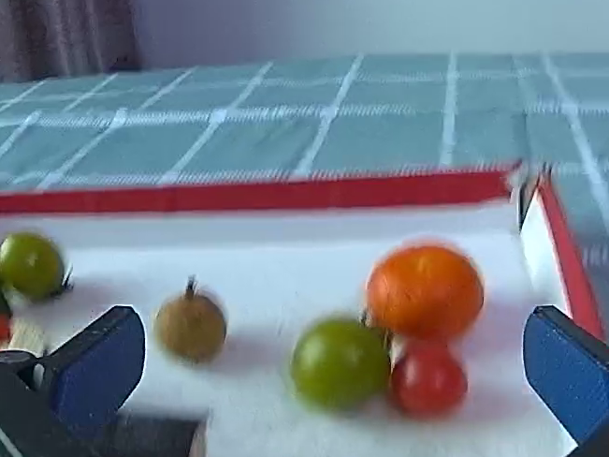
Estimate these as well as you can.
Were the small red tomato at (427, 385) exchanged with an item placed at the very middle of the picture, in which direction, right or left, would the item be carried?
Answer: right
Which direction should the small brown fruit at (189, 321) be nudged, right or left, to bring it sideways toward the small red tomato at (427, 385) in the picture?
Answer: right
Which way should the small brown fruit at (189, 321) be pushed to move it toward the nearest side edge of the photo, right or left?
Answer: left
